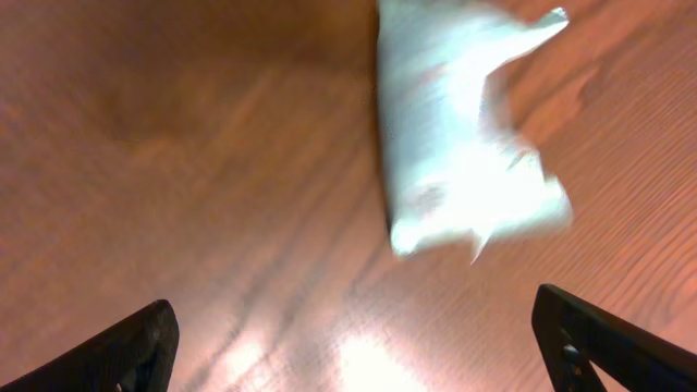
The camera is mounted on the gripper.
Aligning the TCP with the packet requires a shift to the right.
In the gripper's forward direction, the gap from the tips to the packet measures 11.0 cm.
